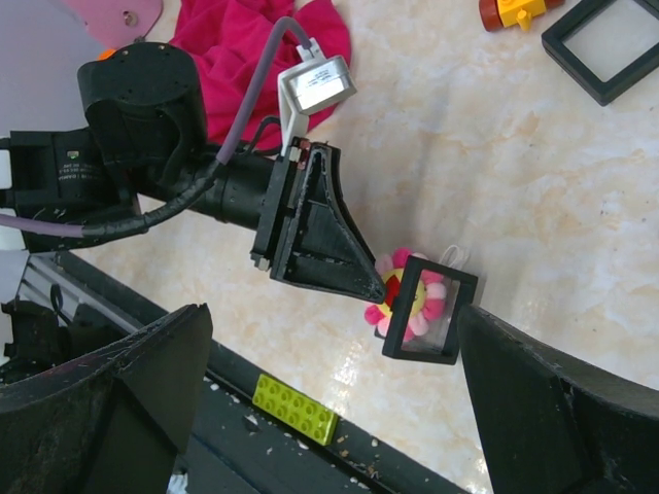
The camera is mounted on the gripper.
Measured from the camera, the surface at (444, 336) is 34.0 centimeters away.
From the lens, the surface at (628, 148) is about 30.0 centimeters away.
Of the pair the surface at (203, 318) and the surface at (139, 417), the one farther out is the surface at (203, 318).
